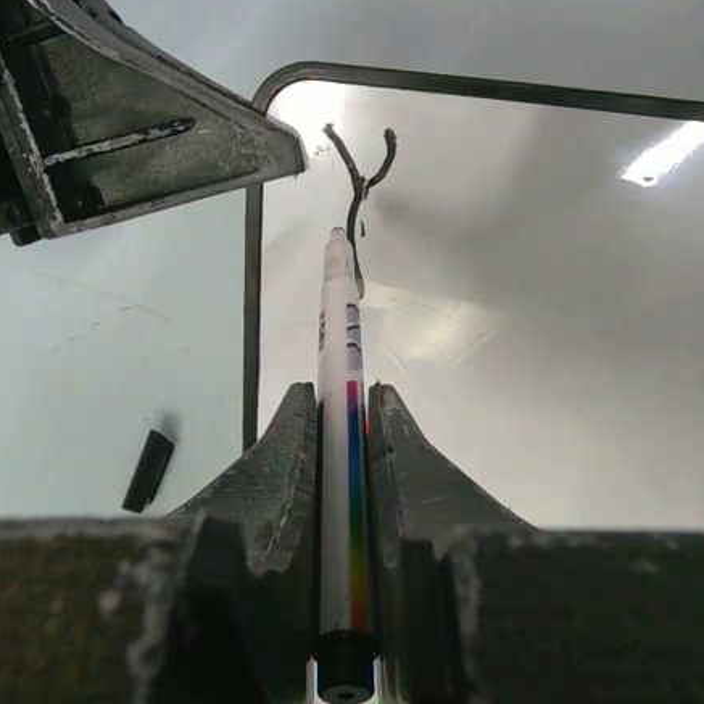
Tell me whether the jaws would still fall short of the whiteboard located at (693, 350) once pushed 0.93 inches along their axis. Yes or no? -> yes
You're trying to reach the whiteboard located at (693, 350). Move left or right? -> right
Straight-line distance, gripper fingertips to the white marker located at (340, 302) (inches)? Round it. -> 1 inch
